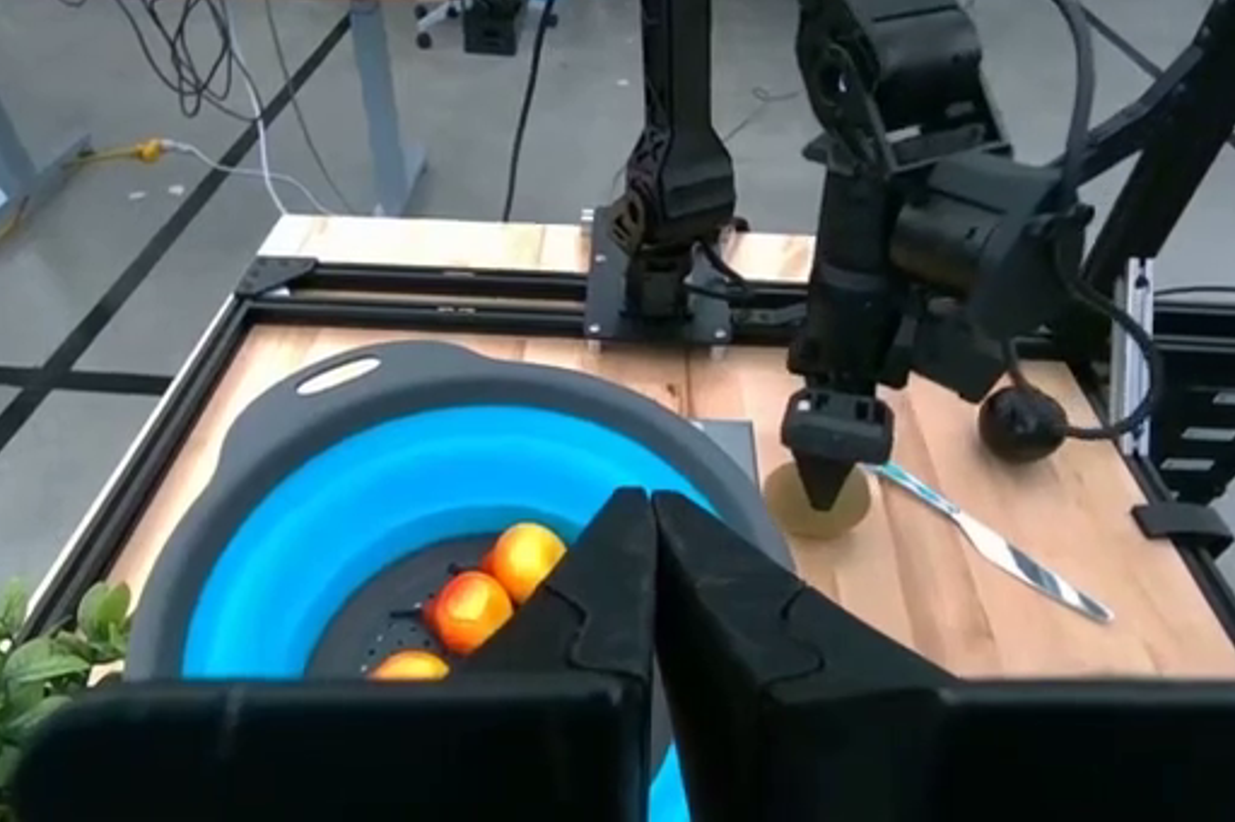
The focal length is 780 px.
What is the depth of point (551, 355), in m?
0.670
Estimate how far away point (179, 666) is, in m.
0.227
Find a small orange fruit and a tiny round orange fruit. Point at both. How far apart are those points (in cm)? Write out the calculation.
Small orange fruit: at (529, 553), depth ≈ 31.0 cm
Tiny round orange fruit: at (469, 608), depth ≈ 29.4 cm
Difference across the image ≈ 2.8 cm
Depth difference = 31.0 - 29.4 = 1.6 cm
Straight-line distance = √(difference across the image² + depth difference²) = √(2.8² + 1.6²) = 3.2 cm
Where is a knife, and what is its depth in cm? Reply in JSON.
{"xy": [990, 543], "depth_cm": 53.2}
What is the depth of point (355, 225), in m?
0.807
